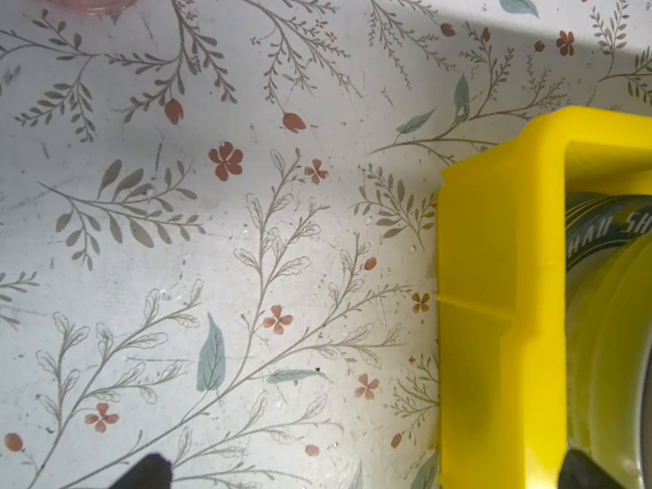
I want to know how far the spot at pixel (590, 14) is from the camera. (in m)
approx. 0.262 m
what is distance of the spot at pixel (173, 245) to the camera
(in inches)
approx. 7.7 in
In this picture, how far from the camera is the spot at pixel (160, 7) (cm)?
approx. 19.5 cm
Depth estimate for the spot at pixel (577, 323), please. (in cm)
approx. 17.3 cm
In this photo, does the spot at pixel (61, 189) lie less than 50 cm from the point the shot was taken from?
yes
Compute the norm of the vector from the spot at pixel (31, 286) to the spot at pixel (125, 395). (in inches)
approx. 2.4 in
